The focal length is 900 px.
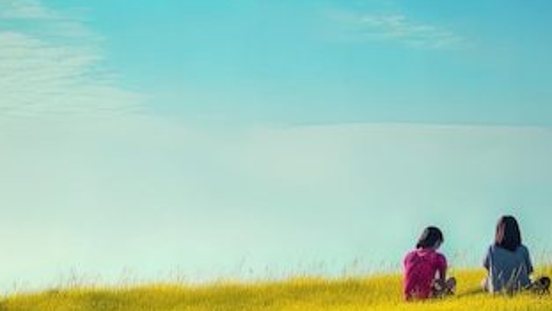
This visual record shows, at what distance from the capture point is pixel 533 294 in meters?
17.2

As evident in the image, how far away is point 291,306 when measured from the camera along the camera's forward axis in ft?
65.8

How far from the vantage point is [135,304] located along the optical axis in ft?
73.1

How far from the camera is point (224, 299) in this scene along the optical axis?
73.0 ft

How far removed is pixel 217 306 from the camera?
69.7 feet

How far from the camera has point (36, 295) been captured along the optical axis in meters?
24.3

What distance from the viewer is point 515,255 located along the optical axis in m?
17.4

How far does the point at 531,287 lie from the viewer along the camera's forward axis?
1764 cm

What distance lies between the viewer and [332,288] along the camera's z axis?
897 inches
